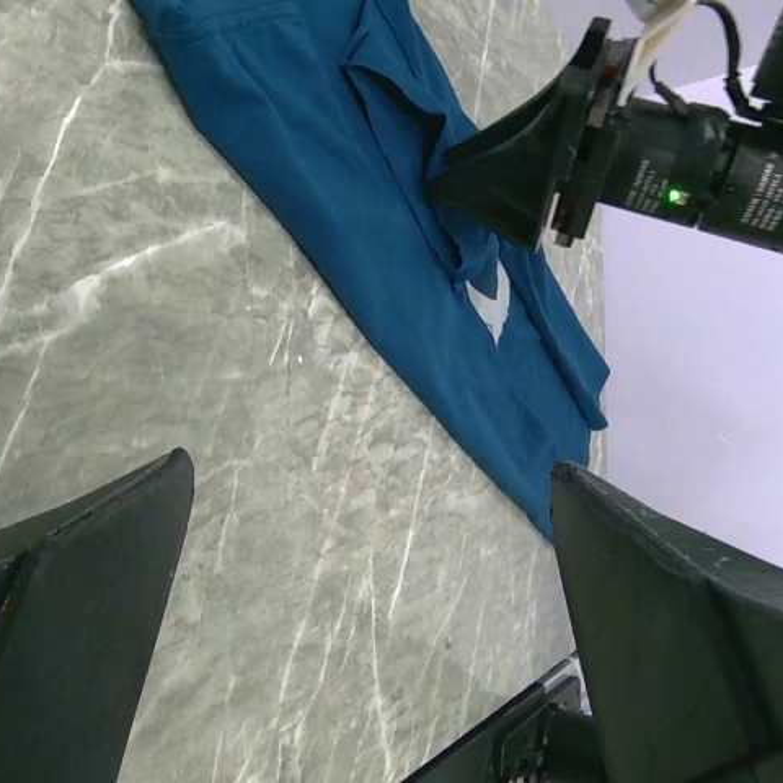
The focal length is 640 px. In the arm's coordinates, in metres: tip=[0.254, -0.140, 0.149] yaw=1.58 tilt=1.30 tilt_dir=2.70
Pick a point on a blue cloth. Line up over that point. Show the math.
Blue cloth: pixel (325, 98)
Going straight down, the gripper lands at: (47, 476)
Error right in the picture ~ 0.113 m
Error up in the picture ~ 0.202 m
Picture right, in the arm's axes = (cos(yaw), sin(yaw)) = (cos(1.58), sin(1.58)) = (-0.009, 1.000)
Picture up, in the arm's axes = (-sin(yaw), cos(yaw)) = (-1.000, -0.009)
Move = error right * picture right + error up * picture up = 0.113 * (-0.009, 1.000) + 0.202 * (-1.000, -0.009) = (-0.203, 0.111) m
Goal = tip + move = (0.254, -0.140) + (-0.203, 0.111) = (0.051, -0.029) m
Length of the move = sqrt((-0.203)**2 + 0.111**2) = 0.231 m
Lined up before moving (within 0.02 m)? 0.231 >= 0.02, so no
